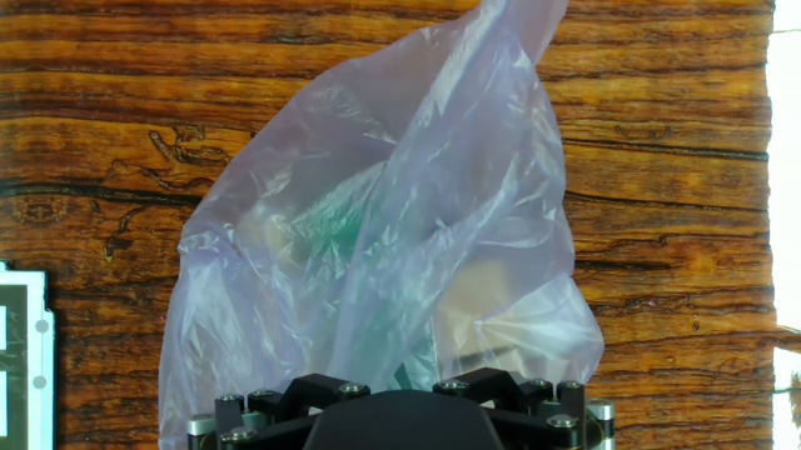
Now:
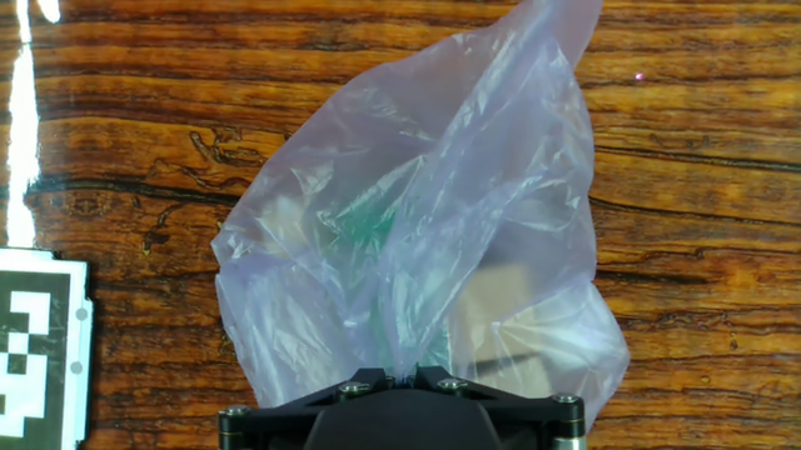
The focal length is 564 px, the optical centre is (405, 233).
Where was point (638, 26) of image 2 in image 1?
[602, 19]
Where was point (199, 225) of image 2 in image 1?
[164, 229]
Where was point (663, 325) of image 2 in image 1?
[631, 310]
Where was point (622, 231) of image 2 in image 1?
[590, 221]
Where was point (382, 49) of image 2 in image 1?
[348, 42]
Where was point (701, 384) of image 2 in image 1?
[666, 364]
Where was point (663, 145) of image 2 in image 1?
[628, 136]
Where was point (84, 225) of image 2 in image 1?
[39, 232]
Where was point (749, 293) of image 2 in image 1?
[709, 276]
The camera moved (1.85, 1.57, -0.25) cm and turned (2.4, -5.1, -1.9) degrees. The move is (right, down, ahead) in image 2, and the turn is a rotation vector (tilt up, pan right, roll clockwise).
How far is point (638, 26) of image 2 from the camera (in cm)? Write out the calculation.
In image 1: (602, 19)
Lens distortion: small
Without the rotation = (602, 19) rotated by (-2.4, 5.1, 1.9) degrees = (664, 46)
Shift in x = 664 - 638 = 26 px
Pixels from centre = 664 - 405 = 259 px
Depth = (focal length × move right - pixels from centre × move ahead) / shift = (564 × 1.85 - 259 × (-0.25)) / 26 = (1043.4 - (-64.75)) / 26 = 1108.15 / 26 = 42.6 cm
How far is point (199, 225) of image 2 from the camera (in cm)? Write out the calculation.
In image 1: (164, 229)
Lens distortion: small
Without the rotation = (164, 229) rotated by (-2.4, 5.1, 1.9) degrees = (221, 245)
Shift in x = 221 - 199 = 22 px
Pixels from centre = 221 - 405 = -184 px
Depth = (focal length × move right - pixels from centre × move ahead) / shift = (564 × 1.85 - (-184) × (-0.25)) / 22 = (1043.4 - 46) / 22 = 997.4 / 22 = 45.3 cm
